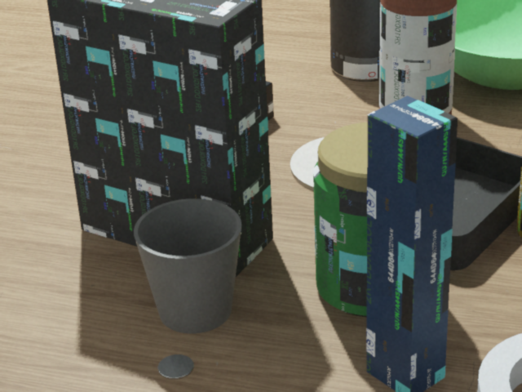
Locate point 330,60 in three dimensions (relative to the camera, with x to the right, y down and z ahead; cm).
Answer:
(7.3, -14.1, 122.7)

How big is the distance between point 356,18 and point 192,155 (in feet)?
1.146

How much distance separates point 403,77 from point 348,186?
28.8 cm

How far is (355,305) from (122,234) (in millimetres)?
217

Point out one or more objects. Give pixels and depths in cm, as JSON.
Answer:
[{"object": "cup", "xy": [195, 278], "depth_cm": 83.2}]

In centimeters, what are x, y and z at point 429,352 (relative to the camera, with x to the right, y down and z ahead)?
(11.3, 10.5, 78.8)

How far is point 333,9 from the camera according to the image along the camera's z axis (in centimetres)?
118.2

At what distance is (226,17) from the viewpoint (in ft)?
2.712

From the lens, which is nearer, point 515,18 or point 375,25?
point 375,25

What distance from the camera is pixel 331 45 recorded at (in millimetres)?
1212

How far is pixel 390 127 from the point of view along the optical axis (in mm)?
703

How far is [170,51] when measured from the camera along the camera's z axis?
2.776 ft

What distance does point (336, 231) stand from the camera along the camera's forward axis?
33.07 inches

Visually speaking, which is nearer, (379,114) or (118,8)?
(379,114)

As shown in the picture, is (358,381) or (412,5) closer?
(358,381)

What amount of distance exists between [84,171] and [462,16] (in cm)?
49.7

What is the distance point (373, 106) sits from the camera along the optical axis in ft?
3.804

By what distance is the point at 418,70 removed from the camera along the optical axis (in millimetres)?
1070
